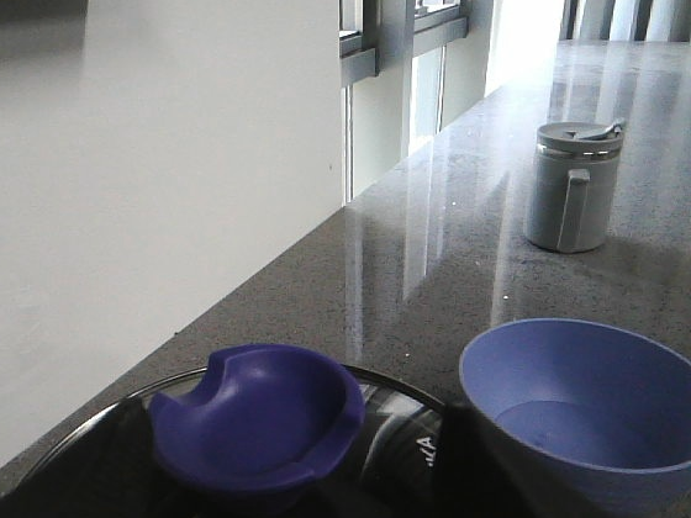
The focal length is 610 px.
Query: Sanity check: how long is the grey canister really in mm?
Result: around 145 mm
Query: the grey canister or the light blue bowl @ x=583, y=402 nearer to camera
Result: the light blue bowl
